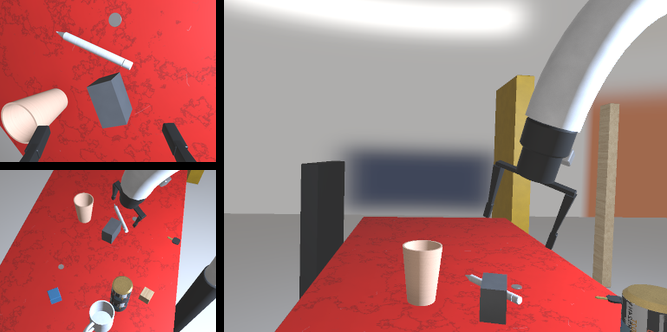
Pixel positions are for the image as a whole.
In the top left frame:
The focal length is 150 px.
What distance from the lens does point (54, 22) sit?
26.7 centimetres

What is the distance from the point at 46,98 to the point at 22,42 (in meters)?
0.131

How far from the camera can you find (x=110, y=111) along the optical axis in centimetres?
22.2

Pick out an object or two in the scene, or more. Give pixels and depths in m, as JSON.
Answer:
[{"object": "marker", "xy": [96, 50], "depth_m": 0.243}, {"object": "coin", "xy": [115, 19], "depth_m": 0.233}, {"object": "block", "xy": [110, 100], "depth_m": 0.217}, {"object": "cup", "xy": [38, 108], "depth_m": 0.226}]

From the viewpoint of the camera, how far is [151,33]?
225 millimetres

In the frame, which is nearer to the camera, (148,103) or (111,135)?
(148,103)

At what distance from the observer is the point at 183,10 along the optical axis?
0.205 m

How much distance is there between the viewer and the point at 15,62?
318 millimetres

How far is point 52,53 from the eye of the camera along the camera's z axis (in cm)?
28.5

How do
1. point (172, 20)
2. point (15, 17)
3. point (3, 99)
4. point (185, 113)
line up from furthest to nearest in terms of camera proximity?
point (3, 99) → point (15, 17) → point (185, 113) → point (172, 20)

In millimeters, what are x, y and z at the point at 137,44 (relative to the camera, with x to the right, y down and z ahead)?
(45, -56, 235)

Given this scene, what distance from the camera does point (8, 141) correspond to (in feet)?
4.994

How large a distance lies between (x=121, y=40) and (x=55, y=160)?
1.033 feet

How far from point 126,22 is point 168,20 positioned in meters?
0.058

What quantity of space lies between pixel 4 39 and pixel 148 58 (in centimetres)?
28.5

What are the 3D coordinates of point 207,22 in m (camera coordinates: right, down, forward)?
(0.129, -0.076, 0.201)

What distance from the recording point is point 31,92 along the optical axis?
32.8cm

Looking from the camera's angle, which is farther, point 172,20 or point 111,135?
point 111,135
